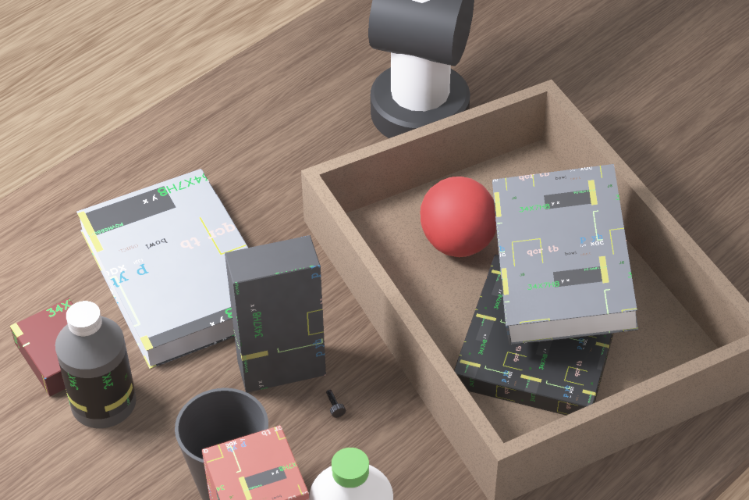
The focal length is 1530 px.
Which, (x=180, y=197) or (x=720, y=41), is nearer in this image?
(x=180, y=197)

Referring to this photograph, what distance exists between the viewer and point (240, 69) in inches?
70.26

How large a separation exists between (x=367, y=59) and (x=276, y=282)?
1.650ft

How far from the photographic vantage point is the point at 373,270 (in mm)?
1477

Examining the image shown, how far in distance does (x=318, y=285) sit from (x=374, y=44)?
34.9cm

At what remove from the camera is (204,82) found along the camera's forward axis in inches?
69.71

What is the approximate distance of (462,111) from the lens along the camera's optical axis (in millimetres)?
1688

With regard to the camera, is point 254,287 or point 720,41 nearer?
point 254,287

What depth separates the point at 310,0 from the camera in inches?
119.21

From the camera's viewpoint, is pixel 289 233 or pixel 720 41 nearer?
pixel 289 233

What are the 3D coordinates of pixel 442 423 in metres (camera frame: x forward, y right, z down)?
(1.434, 0.064, 0.162)

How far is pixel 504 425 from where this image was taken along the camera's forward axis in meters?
1.442

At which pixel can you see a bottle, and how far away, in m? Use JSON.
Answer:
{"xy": [95, 367], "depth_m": 1.380}

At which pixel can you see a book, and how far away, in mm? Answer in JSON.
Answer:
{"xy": [563, 255], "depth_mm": 1463}

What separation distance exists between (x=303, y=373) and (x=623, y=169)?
0.391m

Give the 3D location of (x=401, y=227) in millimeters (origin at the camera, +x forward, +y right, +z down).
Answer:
(1612, 28, -23)

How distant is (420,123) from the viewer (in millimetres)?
1672

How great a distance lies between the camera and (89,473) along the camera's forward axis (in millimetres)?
1414

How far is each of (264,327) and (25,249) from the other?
0.333m
